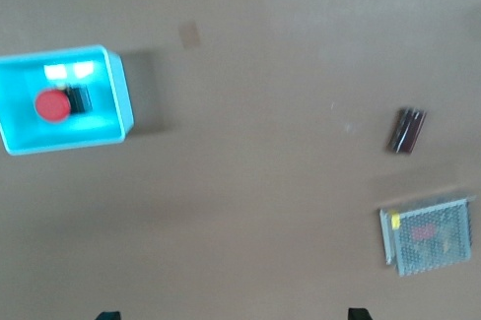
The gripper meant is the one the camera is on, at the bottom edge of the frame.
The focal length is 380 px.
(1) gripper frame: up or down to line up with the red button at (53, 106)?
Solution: up
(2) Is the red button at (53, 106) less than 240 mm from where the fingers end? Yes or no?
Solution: no
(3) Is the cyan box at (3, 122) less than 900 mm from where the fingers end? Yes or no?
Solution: yes
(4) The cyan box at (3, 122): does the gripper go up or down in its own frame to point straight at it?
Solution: up
